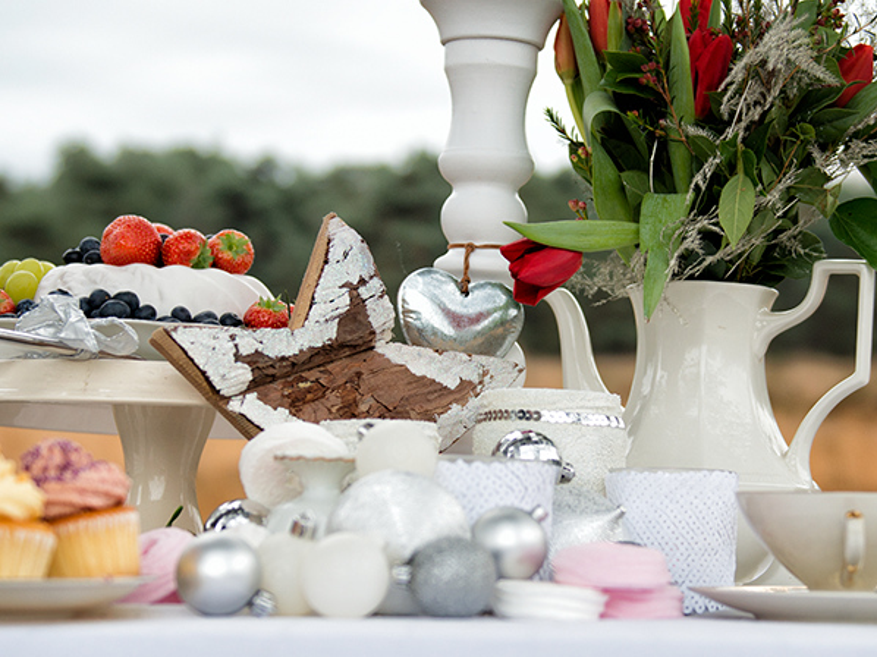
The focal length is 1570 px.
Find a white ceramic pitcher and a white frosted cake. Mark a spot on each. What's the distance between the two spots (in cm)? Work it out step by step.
White ceramic pitcher: pixel (720, 386), depth ≈ 87.9 cm
White frosted cake: pixel (159, 285), depth ≈ 98.5 cm
Difference in the image plane ≈ 33.6 cm
Depth difference = 98.5 - 87.9 = 10.6 cm
Straight-line distance = √(difference in the image plane² + depth difference²) = √(33.6² + 10.6²) = 35.2 cm
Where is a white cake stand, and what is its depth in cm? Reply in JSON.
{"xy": [93, 406], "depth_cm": 95.3}
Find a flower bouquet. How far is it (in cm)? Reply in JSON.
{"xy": [734, 100], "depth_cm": 83.2}
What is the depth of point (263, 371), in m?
0.822
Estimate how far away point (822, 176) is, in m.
0.865
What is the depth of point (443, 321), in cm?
89.8
